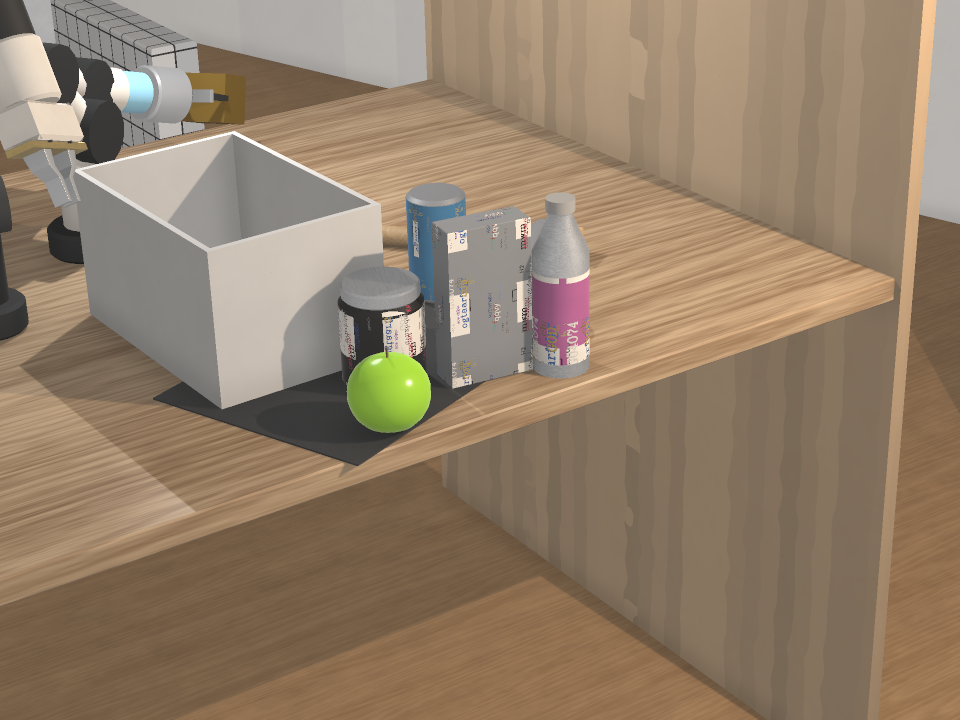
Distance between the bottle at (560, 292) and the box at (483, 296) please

I get 8 centimeters.

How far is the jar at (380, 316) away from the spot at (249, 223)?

It's about 36 centimeters.

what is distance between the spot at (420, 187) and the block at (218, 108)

Best guess: 48 centimeters.

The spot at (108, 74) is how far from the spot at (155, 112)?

Just about 9 centimeters.

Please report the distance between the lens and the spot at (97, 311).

Roughly 209 centimeters.

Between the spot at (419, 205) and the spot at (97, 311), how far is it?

It comes to 38 centimeters.

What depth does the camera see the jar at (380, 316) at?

Roughly 187 centimeters from the viewpoint.

